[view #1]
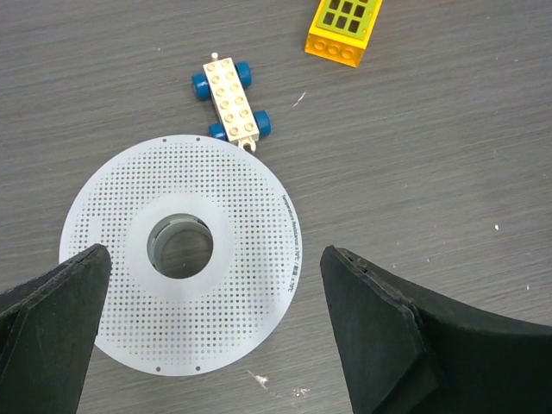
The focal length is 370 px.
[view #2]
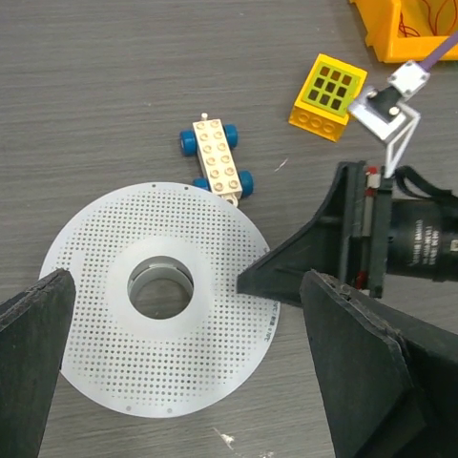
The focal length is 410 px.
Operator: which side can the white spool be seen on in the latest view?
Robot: left
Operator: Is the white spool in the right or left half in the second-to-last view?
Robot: left
